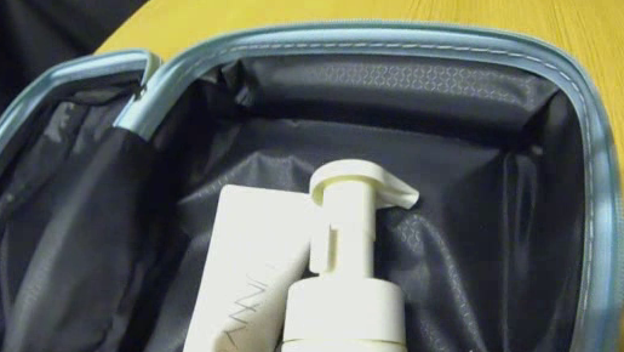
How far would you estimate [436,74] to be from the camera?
18.5 centimetres

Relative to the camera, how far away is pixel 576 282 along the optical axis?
0.10 m

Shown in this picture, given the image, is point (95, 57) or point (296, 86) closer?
point (296, 86)

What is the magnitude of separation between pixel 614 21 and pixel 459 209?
11.93 inches

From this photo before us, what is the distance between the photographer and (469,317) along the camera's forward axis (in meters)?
0.15

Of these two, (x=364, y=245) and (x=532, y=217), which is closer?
(x=364, y=245)

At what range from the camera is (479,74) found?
0.570 feet

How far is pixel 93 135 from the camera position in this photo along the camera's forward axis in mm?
280

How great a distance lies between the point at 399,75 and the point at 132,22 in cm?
52.6

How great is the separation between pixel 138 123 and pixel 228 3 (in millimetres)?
333

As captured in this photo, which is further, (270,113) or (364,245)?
(270,113)

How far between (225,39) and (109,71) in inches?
4.69

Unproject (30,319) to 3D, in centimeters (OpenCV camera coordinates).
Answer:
(-14.1, 7.2, 14.2)

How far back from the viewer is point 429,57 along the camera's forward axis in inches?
7.20

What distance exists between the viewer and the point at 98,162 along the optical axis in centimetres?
18.5

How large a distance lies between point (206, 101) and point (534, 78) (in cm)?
19.2

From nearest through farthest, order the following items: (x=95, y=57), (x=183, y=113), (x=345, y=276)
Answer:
(x=345, y=276), (x=183, y=113), (x=95, y=57)

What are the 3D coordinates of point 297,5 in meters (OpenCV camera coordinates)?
(-0.019, -0.214, 0.392)

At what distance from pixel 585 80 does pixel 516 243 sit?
9.2 cm

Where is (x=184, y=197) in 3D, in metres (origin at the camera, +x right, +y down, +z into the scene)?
(-0.078, 0.013, 0.230)

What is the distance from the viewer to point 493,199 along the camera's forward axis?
181mm

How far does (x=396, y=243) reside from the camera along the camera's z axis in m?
0.18

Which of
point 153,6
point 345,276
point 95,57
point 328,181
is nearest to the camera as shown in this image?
point 345,276
